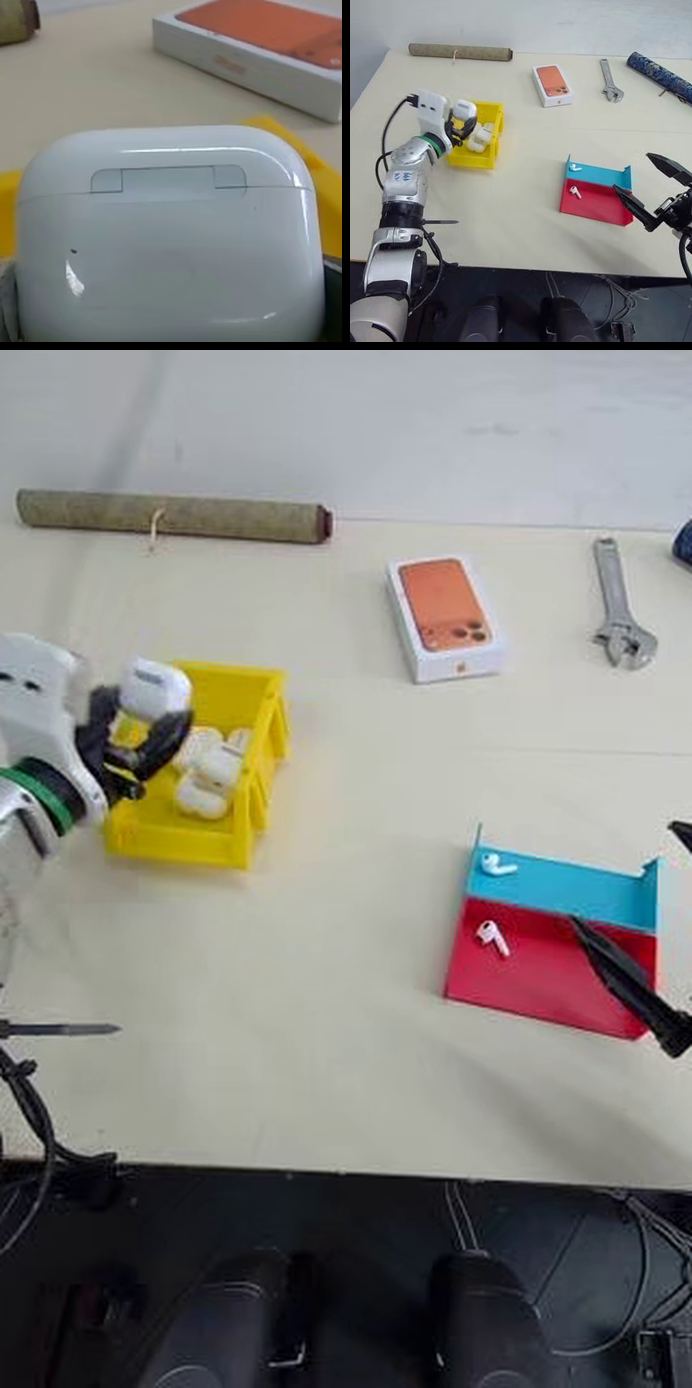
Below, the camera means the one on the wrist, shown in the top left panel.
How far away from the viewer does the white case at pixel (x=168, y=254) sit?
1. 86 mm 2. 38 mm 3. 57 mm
1
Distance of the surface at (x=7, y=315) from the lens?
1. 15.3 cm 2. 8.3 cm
2
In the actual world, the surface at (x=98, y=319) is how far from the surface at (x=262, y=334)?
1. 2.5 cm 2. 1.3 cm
1
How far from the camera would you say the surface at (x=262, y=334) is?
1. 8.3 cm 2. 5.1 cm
1
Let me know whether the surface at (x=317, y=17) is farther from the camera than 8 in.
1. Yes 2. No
1
